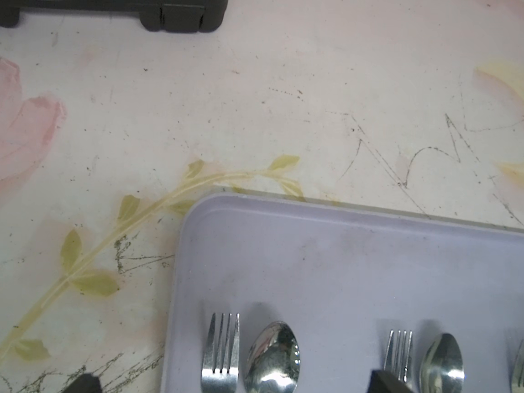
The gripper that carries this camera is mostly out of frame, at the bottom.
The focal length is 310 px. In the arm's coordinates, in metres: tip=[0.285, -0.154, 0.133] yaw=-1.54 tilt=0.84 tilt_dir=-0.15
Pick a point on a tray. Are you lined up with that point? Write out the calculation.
Tray: pixel (345, 273)
Spot straight below the gripper: (201, 363)
Error right in the picture ~ 0.111 m
Error up in the picture ~ 0.059 m
Picture right, in the arm's axes = (cos(yaw), sin(yaw)) = (cos(-1.54), sin(-1.54)) = (0.031, -1.000)
Picture up, in the arm's axes = (-sin(yaw), cos(yaw)) = (1.000, 0.031)
Move = error right * picture right + error up * picture up = 0.111 * (0.031, -1.000) + 0.059 * (1.000, 0.031) = (0.062, -0.109) m
Target = tip + move = (0.285, -0.154) + (0.062, -0.109) = (0.347, -0.263) m
Length of the move = sqrt(0.062**2 + (-0.109)**2) = 0.125 m
Lined up (within 0.02 m)? 0.125 >= 0.02, so no
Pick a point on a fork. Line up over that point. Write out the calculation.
Fork: pixel (223, 343)
Spot straight below the gripper: (201, 363)
Error right in the picture ~ 0.014 m
Error up in the picture ~ 0.011 m
Picture right, in the arm's axes = (cos(yaw), sin(yaw)) = (cos(-1.54), sin(-1.54)) = (0.031, -1.000)
Picture up, in the arm's axes = (-sin(yaw), cos(yaw)) = (1.000, 0.031)
Move = error right * picture right + error up * picture up = 0.014 * (0.031, -1.000) + 0.011 * (1.000, 0.031) = (0.011, -0.014) m
Target = tip + move = (0.285, -0.154) + (0.011, -0.014) = (0.296, -0.168) m
Length of the move = sqrt(0.011**2 + (-0.014)**2) = 0.018 m
Lined up to begin with (within 0.02 m)? 0.018 < 0.02, so yes
